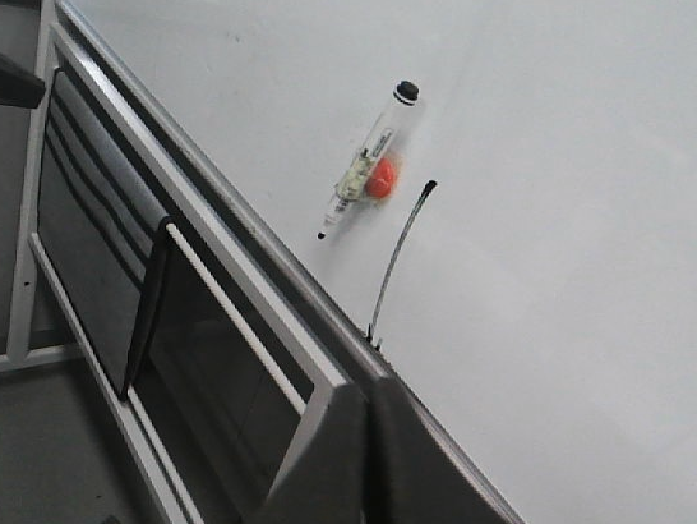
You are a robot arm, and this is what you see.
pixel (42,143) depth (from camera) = 1.016 meters.
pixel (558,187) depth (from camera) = 0.329 meters.
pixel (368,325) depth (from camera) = 0.459 meters.
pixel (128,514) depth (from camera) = 1.183 meters.
